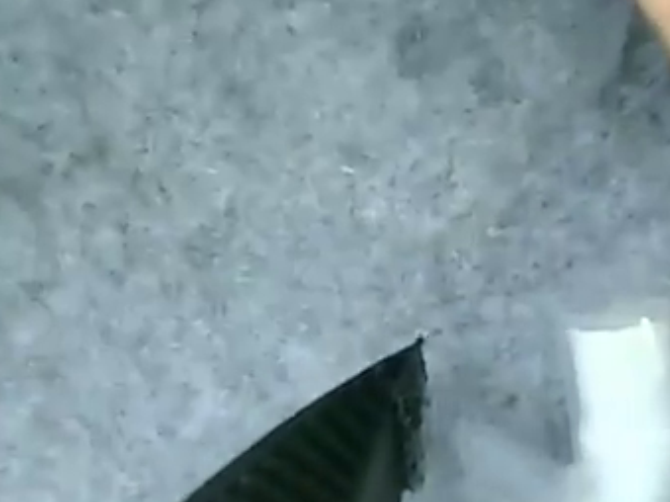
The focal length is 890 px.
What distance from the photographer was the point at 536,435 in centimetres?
12.9

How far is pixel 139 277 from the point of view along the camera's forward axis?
0.142m

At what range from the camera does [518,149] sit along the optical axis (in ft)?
0.390

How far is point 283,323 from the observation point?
13.7 centimetres

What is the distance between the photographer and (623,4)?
11.0 cm

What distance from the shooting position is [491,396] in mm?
130

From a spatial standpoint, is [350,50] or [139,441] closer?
[350,50]

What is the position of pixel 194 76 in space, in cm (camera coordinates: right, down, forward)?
(-2.0, -2.5, 13.0)

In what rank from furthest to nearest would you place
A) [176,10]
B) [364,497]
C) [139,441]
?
[139,441], [176,10], [364,497]

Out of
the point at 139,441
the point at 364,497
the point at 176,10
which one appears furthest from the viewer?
the point at 139,441

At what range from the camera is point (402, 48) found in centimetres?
12.0

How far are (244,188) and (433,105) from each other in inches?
1.22

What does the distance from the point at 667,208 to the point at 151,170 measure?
74 millimetres

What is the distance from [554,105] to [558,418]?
46mm

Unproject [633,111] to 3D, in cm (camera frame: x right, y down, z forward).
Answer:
(3.9, -1.8, 11.3)

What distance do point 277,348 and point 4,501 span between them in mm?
60

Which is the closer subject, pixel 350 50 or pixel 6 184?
pixel 350 50

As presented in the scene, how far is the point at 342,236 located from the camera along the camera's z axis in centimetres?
13.0

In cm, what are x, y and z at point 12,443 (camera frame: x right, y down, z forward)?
(-5.3, 3.2, 15.9)

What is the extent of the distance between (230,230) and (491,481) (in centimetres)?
5.4

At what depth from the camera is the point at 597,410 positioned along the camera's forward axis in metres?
0.122

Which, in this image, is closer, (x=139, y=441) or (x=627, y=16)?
(x=627, y=16)
